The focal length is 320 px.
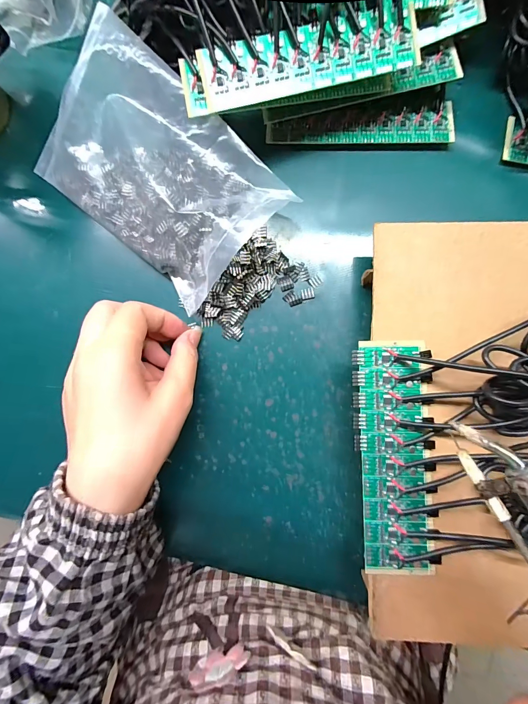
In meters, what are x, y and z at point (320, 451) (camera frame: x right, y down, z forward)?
(0.041, 0.073, 0.237)

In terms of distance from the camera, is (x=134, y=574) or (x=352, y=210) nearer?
(x=134, y=574)

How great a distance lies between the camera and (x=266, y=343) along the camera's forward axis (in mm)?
244

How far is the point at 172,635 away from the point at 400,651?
194 millimetres

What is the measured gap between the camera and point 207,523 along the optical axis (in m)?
0.24

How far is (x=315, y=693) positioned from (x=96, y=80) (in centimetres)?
42.4

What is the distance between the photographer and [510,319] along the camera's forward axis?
19.6 cm

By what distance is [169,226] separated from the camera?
0.23 m

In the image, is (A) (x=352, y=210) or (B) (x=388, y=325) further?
(A) (x=352, y=210)

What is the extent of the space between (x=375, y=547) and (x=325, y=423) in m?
0.08

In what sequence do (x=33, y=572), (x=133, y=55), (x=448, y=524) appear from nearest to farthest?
(x=33, y=572) → (x=448, y=524) → (x=133, y=55)

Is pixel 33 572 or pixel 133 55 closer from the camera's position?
pixel 33 572

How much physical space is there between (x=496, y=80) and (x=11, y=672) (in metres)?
0.50

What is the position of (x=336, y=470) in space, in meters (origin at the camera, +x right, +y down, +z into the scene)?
(0.053, 0.087, 0.235)

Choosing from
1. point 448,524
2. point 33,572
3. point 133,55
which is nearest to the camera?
point 33,572

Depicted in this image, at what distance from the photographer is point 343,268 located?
241 mm

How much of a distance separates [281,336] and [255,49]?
0.19m

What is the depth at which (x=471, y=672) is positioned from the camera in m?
0.33

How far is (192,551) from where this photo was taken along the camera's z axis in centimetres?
23.8

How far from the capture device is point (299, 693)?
7.44 inches

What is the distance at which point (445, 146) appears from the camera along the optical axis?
9.51 inches

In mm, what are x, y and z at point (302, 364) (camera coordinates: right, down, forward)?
(29, 9, 241)

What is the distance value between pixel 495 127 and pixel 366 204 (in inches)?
4.53
